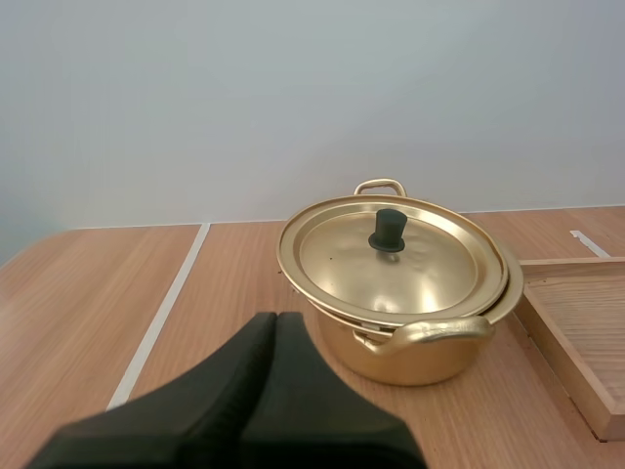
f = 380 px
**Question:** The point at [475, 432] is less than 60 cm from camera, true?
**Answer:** Yes.

